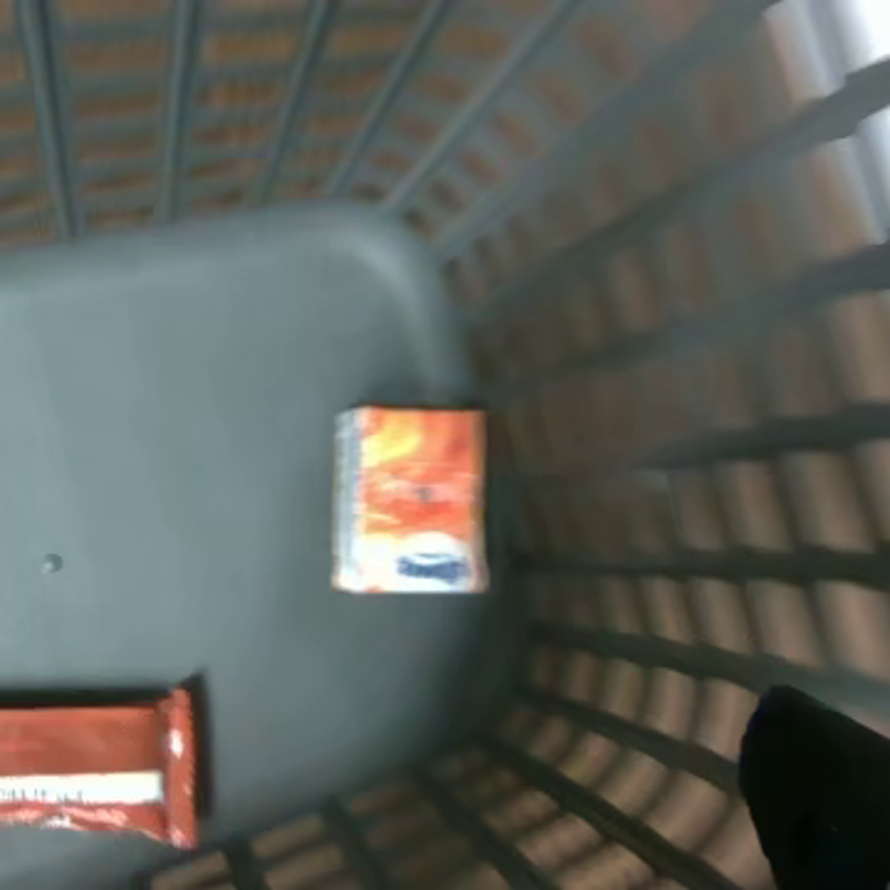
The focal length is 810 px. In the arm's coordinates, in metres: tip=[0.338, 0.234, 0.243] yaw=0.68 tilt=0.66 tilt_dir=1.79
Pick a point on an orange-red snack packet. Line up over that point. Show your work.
Orange-red snack packet: at (409, 448)
Where the gripper would land: (165, 603)
Gap right in the picture ~ 0.087 m
Gap up in the picture ~ 0.060 m
Picture right, in the arm's axes = (cos(yaw), sin(yaw)) = (cos(0.68), sin(0.68)) = (0.778, 0.629)
Picture up, in the arm's axes = (-sin(yaw), cos(yaw)) = (-0.629, 0.778)
Move = gap right * picture right + gap up * picture up = 0.087 * (0.778, 0.629) + 0.060 * (-0.629, 0.778) = (0.030, 0.101) m
Target = tip + move = (0.338, 0.234) + (0.030, 0.101) = (0.368, 0.335) m
Distance to move = sqrt(0.030**2 + 0.101**2) = 0.105 m
Lined up to begin with (within 0.02 m)? 0.105 >= 0.02, so no
